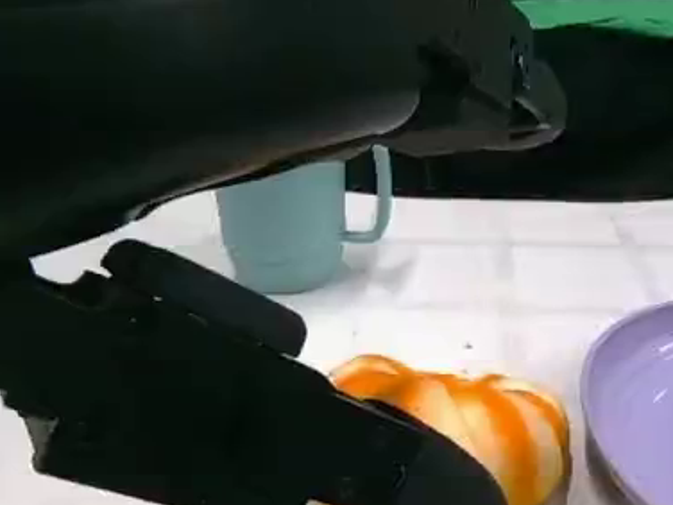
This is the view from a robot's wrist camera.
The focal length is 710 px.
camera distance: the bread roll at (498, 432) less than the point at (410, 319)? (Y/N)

Y

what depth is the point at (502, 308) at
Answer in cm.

39.9 centimeters

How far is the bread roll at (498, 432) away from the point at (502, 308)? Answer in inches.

6.4 inches

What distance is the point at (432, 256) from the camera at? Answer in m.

0.467 meters

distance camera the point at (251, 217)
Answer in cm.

40.6 centimeters

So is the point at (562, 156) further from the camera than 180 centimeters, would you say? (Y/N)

N

